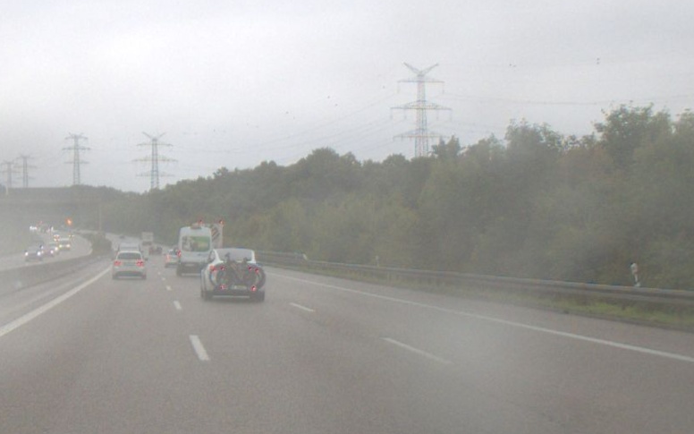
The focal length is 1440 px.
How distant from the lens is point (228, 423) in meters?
13.0

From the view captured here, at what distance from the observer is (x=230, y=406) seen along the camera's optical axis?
14.7 metres

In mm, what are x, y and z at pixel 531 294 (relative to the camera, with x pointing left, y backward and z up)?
(-5937, -48083, -2439)

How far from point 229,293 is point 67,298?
246 inches

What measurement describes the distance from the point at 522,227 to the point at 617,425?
50.3m

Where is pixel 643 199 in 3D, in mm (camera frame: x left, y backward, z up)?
(-9175, -46776, 503)

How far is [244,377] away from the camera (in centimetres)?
1796

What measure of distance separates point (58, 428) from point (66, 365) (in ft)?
21.2

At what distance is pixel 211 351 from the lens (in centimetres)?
2269

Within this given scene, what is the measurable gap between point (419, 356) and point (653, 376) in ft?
13.9

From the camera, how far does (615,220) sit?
49.7m

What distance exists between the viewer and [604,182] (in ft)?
191

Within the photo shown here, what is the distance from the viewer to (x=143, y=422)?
13.2m

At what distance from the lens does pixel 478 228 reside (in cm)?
7680

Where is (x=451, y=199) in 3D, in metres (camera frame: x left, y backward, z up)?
(-5.26, -75.60, 0.87)

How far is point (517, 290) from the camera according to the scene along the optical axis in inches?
1977
